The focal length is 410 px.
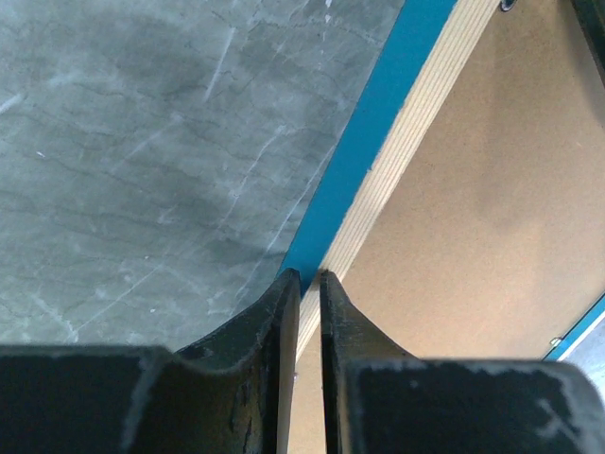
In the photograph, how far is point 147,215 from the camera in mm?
128

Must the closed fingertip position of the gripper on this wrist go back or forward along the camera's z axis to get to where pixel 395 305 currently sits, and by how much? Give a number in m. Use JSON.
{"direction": "forward", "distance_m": 0.050}

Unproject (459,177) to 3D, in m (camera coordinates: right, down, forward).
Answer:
(0.064, -0.020, 0.161)

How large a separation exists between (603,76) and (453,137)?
0.05 m

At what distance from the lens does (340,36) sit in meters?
0.12

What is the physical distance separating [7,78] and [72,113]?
1.4 cm

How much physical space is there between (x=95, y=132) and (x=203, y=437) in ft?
0.29

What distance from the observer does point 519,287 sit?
24.8cm

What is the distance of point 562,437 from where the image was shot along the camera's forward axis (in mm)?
29

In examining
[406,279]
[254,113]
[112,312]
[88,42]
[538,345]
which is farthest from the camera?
[538,345]

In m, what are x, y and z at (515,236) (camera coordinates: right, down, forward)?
(0.113, 0.005, 0.209)

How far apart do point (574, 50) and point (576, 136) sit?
0.05 metres

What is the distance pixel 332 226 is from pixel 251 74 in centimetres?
5.9

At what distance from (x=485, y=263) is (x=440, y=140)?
0.10 m

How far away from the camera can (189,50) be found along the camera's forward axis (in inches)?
4.14

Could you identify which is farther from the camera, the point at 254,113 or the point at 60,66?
the point at 254,113

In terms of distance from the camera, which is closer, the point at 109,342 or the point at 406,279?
the point at 109,342

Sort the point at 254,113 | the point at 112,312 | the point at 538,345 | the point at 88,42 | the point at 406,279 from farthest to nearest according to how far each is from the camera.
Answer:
the point at 538,345
the point at 406,279
the point at 112,312
the point at 254,113
the point at 88,42

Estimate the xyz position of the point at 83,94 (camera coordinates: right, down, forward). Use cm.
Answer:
(-5.3, -3.2, 10.2)

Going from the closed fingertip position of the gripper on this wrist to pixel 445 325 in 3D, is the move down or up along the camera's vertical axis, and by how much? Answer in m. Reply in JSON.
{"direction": "down", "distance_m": 0.040}

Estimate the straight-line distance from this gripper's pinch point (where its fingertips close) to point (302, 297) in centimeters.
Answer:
1.6

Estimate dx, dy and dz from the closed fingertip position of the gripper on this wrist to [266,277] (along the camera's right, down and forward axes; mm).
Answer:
(-17, 2, 17)

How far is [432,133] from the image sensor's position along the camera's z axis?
5.57 inches

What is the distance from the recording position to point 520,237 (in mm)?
211

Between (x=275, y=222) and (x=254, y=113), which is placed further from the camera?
(x=275, y=222)

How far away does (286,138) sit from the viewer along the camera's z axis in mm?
132

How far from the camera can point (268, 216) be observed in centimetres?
14.8
